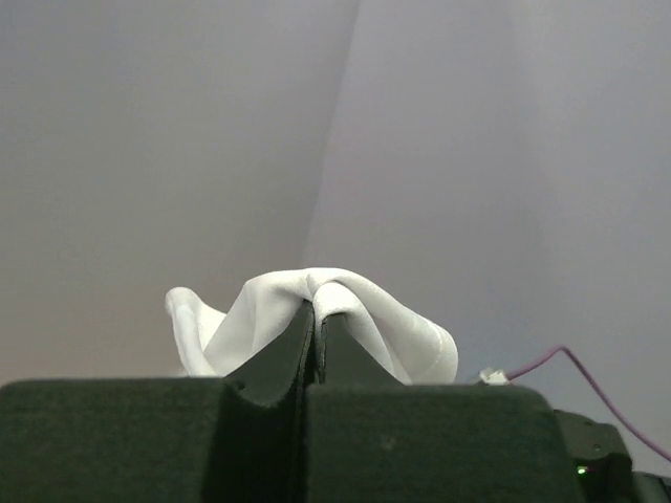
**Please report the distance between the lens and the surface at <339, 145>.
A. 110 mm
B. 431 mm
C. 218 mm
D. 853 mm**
D. 853 mm

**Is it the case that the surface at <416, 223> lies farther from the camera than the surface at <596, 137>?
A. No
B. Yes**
B. Yes

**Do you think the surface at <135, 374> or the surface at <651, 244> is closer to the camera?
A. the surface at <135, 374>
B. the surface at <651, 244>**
B. the surface at <651, 244>

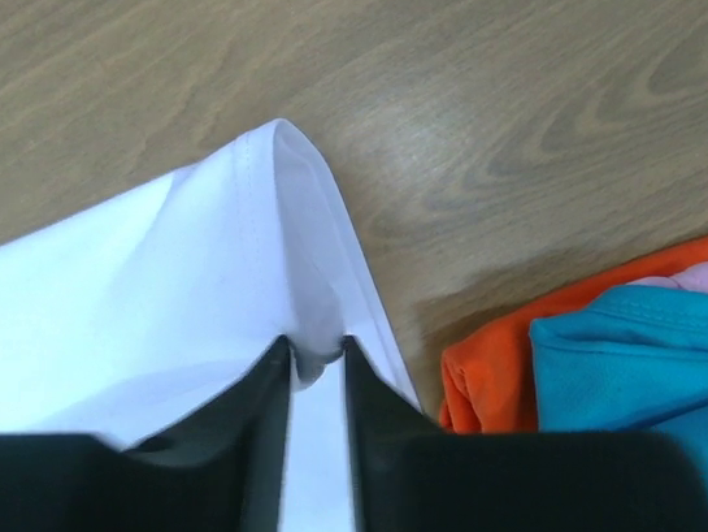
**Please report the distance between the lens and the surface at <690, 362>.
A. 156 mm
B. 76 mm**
A. 156 mm

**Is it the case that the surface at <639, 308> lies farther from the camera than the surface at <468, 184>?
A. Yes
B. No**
B. No

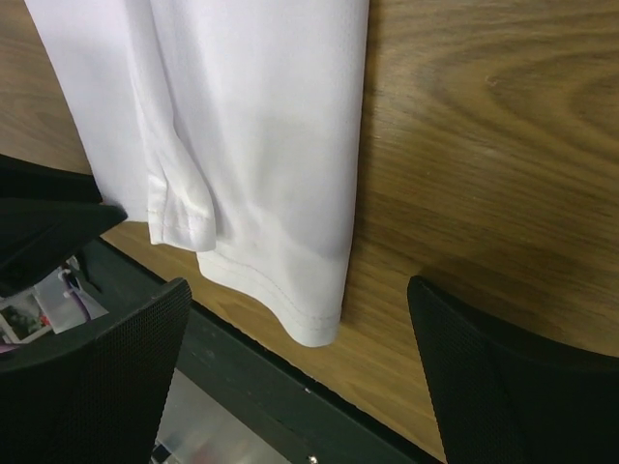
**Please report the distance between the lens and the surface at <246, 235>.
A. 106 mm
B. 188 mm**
B. 188 mm

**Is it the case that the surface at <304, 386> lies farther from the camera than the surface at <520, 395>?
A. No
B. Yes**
B. Yes

